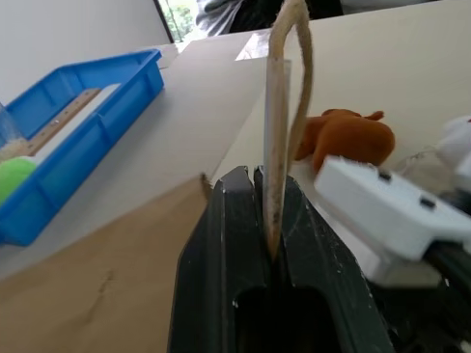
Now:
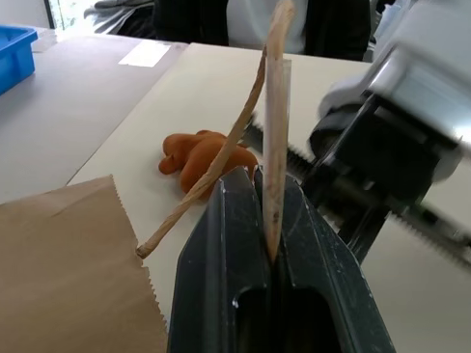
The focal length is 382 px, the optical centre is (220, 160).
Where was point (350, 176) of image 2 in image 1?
moved
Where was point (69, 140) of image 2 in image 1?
[204, 142]
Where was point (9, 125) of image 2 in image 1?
[152, 139]
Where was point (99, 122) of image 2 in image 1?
[228, 121]
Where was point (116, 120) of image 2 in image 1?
[242, 115]
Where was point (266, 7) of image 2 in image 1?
out of view
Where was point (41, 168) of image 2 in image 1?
[185, 172]
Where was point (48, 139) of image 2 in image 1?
[186, 145]
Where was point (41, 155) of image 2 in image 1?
[183, 161]
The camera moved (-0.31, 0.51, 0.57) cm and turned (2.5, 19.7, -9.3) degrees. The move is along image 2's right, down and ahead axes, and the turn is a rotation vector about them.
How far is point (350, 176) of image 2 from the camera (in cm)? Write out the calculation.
Match in image 1: it moved, so can't triangulate
Depth by eye ~ 14.2 cm
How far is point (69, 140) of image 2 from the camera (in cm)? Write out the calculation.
Match in image 1: (204, 142)
Lens distortion: small
With the camera's turn undone = (204, 142) rotated by (-2.5, -19.7, 9.3) degrees = (68, 144)
Parallax in y = 144 - 140 = 4 px, too small to triangulate
Depth by eye ~ 44.2 cm
